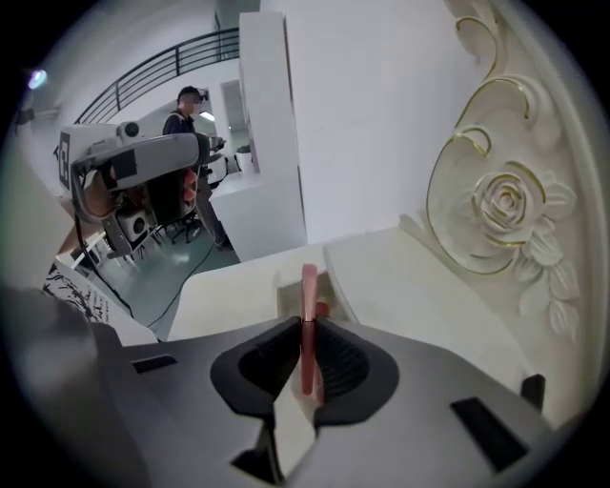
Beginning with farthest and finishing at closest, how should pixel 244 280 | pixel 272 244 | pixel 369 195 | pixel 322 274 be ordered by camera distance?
pixel 272 244
pixel 369 195
pixel 244 280
pixel 322 274

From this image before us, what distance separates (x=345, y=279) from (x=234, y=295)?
20.9 cm

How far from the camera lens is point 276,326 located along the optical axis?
0.087 m

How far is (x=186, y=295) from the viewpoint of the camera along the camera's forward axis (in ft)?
0.795

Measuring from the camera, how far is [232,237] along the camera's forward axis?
103.7 centimetres

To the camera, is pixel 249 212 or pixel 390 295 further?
pixel 249 212

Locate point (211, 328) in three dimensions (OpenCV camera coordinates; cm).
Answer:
(-16.0, 13.9, 19.3)

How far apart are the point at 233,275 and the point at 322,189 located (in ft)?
1.678

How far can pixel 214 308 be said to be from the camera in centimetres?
22.3

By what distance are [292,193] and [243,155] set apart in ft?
3.992

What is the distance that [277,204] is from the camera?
990 mm

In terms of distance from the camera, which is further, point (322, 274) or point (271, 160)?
point (271, 160)

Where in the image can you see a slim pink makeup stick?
[309,287]

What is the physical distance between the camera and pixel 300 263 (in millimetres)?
294

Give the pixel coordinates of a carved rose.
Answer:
(505,205)

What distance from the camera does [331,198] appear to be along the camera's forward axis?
1.833ft

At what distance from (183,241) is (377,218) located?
283.8 centimetres

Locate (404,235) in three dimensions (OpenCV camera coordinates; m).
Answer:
(0.142, -0.013, 0.189)

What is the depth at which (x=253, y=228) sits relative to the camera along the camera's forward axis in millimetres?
1041
